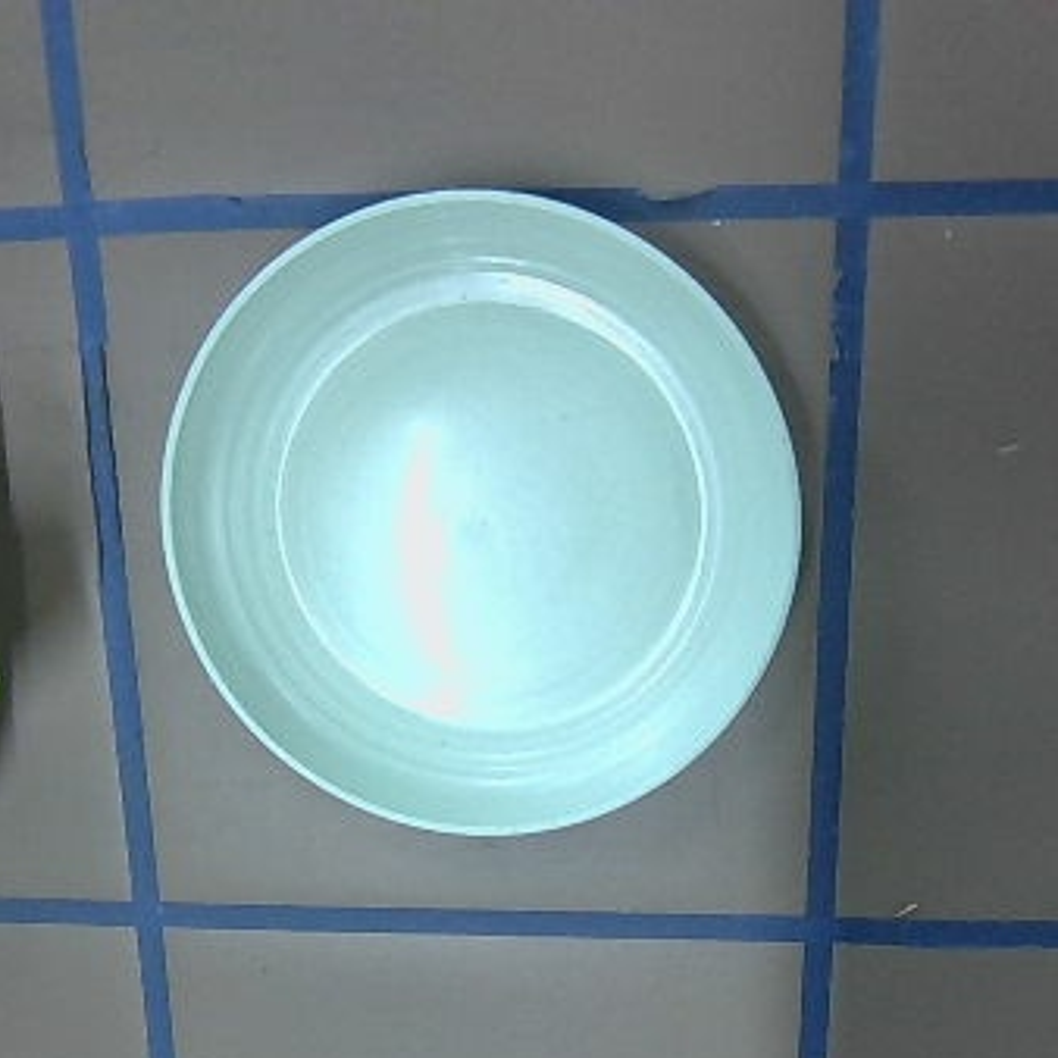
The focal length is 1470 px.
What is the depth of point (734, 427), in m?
0.44
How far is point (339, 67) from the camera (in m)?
0.44
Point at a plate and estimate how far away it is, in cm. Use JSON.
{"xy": [483, 477], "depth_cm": 46.5}
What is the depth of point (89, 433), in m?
0.48
